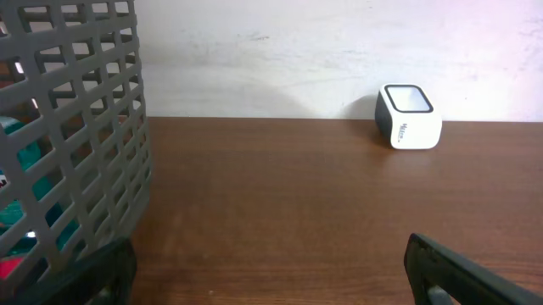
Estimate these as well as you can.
Distance from the fingertips to the grey basket near column 72, row 84: 0.187 metres.
